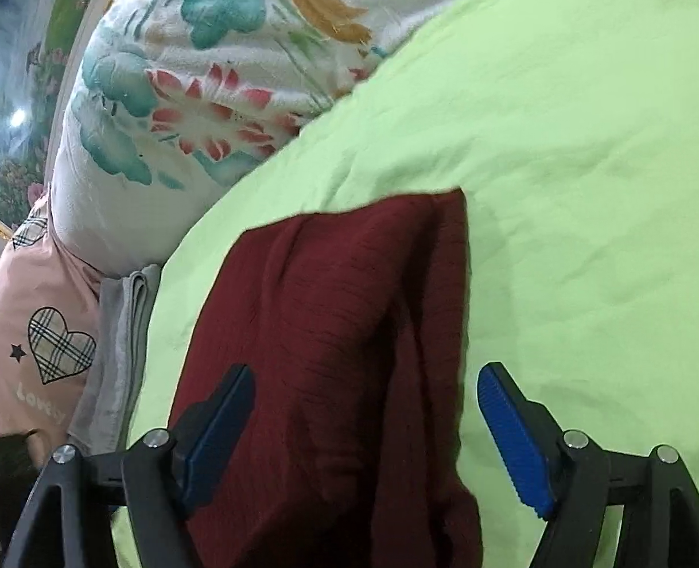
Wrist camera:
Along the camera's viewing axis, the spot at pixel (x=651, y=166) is 109 millimetres out.
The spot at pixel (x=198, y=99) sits 412 millimetres from the camera.
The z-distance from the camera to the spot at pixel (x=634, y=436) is 81 millimetres.
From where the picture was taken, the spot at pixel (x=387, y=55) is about 352 millimetres away.
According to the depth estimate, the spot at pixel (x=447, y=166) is 216 millimetres from the camera.
